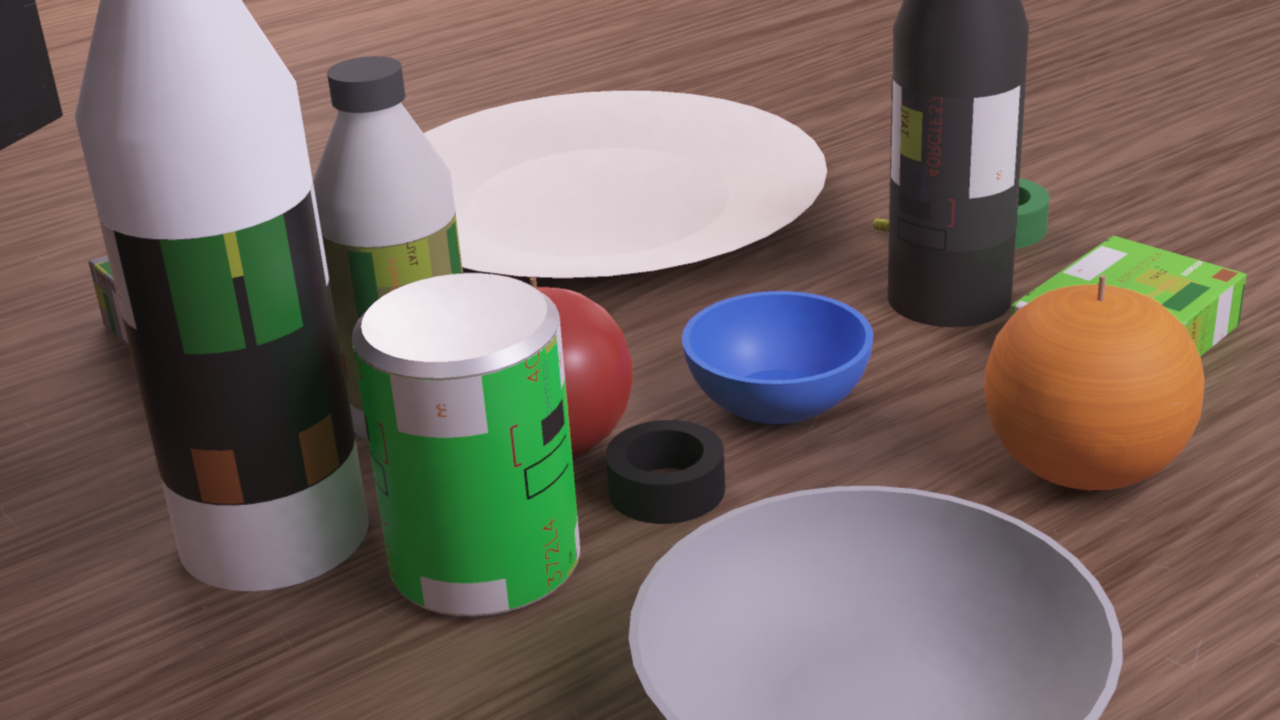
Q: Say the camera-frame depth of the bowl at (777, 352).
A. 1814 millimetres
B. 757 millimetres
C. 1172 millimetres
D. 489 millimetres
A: B
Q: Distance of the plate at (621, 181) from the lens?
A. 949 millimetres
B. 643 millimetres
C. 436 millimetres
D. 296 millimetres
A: A
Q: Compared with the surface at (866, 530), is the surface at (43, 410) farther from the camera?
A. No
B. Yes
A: B
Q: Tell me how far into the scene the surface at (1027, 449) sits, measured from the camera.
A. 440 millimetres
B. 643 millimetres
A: B
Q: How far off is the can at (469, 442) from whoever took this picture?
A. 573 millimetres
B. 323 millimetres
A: A
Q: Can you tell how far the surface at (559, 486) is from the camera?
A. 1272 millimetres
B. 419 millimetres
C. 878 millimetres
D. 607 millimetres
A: D
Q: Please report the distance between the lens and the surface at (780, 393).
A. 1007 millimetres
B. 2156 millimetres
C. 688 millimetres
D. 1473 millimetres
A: C
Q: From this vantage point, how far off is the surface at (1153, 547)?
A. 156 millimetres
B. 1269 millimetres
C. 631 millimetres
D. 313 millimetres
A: C
